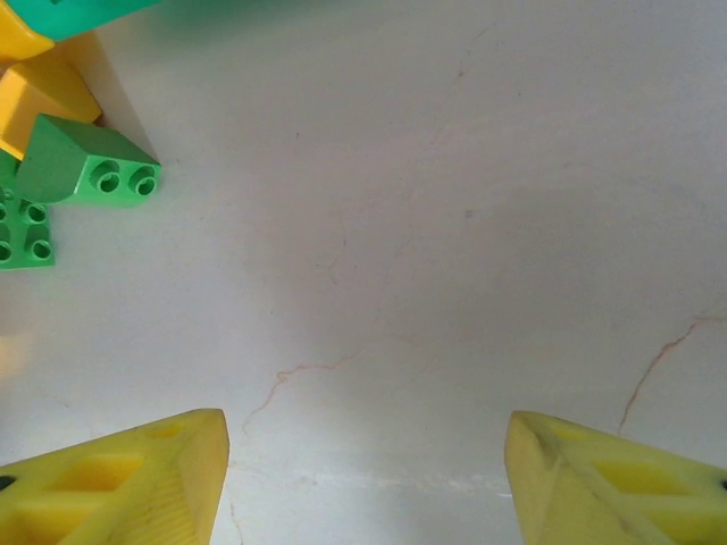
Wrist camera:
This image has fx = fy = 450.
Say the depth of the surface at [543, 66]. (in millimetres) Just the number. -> 124
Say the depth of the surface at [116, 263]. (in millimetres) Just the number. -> 188
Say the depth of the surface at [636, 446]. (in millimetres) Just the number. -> 74
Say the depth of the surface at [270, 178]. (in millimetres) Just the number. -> 158
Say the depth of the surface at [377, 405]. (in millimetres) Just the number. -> 151
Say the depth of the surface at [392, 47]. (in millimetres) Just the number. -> 139
